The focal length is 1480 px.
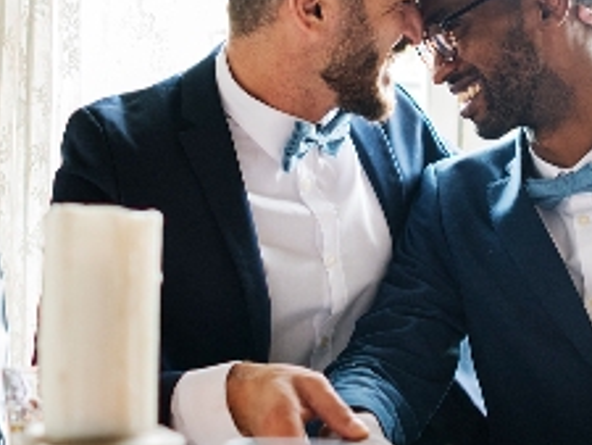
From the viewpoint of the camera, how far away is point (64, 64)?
399 cm

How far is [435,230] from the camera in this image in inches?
114

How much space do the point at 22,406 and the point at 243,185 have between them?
112cm

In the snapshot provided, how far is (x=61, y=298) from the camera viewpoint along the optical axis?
1.23m

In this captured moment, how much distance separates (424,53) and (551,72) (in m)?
0.32

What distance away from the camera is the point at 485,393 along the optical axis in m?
2.79

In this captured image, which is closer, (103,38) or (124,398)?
(124,398)

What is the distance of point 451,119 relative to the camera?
13.5 ft

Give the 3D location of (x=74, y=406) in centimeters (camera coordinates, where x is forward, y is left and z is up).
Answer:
(121, 17, -15)

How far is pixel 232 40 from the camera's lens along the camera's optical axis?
3.12m

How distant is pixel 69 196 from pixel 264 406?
3.19 ft

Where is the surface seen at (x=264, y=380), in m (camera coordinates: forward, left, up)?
(2.09, 0.04, -0.22)

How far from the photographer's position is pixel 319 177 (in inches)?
119

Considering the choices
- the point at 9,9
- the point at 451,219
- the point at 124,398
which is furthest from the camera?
the point at 9,9

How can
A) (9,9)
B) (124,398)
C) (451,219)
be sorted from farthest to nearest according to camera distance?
(9,9)
(451,219)
(124,398)

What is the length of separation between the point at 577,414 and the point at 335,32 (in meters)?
0.91

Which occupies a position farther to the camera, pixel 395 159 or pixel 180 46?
pixel 180 46

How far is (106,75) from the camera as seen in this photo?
4039 millimetres

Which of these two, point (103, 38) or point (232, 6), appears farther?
point (103, 38)

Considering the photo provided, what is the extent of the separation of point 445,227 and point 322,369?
0.37m

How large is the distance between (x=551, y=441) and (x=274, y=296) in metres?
0.61

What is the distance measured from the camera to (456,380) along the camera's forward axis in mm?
2895

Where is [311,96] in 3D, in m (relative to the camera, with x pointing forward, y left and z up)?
(3.03, -0.03, 0.26)
